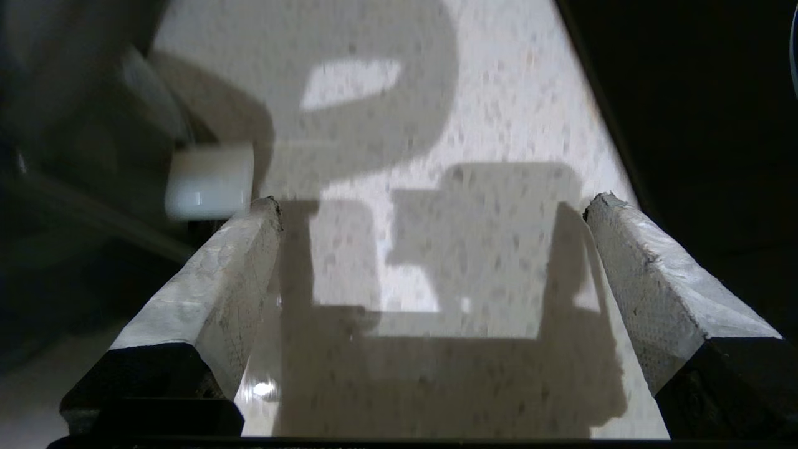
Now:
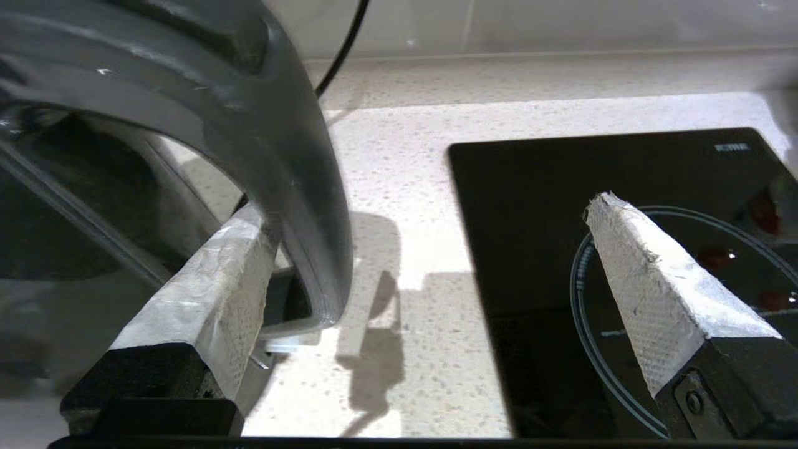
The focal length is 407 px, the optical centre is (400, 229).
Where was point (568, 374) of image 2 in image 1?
out of view
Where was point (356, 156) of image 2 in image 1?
out of view
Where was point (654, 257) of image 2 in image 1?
on the gripper
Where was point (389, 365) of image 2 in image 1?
[432, 246]
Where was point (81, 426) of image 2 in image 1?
on the gripper
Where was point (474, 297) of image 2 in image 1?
[586, 112]
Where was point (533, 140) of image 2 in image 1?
out of view
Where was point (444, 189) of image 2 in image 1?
out of view
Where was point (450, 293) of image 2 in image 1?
[537, 109]
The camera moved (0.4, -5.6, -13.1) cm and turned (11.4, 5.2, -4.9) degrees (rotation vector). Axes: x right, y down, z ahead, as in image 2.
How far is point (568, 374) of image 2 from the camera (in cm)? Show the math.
Match in image 1: out of view, so can't triangulate
Estimated depth ≈ 26.5 cm
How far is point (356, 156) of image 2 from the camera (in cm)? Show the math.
Match in image 1: out of view, so can't triangulate
Estimated depth ≈ 35.2 cm
